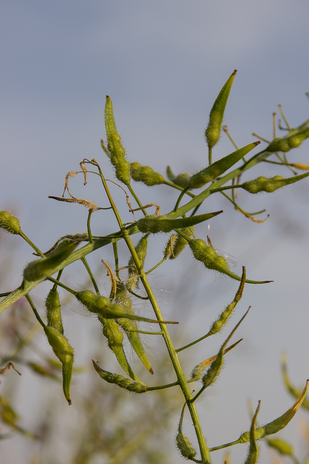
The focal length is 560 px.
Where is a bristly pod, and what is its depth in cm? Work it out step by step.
Position in the image: (109, 307)
Endpoints: (75, 296), (176, 323)
Size in pixels = sqrt((176 - 75)^2 + (323 - 296)^2) = 105 px
Physical size ≈ 2.9 cm
Depth = focal length * physical size / size in pixels = 560 * 2.9 / 105 = 15.5 cm
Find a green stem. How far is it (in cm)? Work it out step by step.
Position in the image: (90, 274)
Endpoints: (82, 256), (99, 295)
Size in pixels = sqrt((99 - 82)^2 + (295 - 256)^2) = 43 px
Physical size ≈ 1.3 cm
Depth = focal length * physical size / size in pixels = 560 * 1.3 / 43 = 16.9 cm
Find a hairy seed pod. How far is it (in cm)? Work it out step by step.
Position in the image: (116, 145)
Endpoints: (106, 96), (125, 184)
Size in pixels = sqrt((125 - 106)^2 + (184 - 96)^2) = 90 px
Physical size ≈ 2.8 cm
Depth = focal length * physical size / size in pixels = 560 * 2.8 / 90 = 17.4 cm
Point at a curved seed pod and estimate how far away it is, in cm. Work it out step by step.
Position in the image: (131, 326)
Endpoints: (117, 282), (151, 373)
Size in pixels = sqrt((151 - 117)^2 + (373 - 282)^2) = 97 px
Physical size ≈ 3.1 cm
Depth = focal length * physical size / size in pixels = 560 * 3.1 / 97 = 17.9 cm
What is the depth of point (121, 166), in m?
0.18
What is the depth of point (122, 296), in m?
0.18
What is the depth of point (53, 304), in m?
0.18
